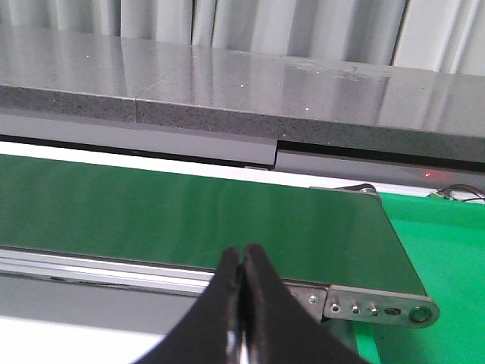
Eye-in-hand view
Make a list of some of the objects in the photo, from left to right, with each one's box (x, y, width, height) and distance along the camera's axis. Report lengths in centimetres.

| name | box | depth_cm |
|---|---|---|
| green metal tray | [373, 193, 112, 171] | 46.8 |
| black cable | [436, 184, 49, 18] | 57.2 |

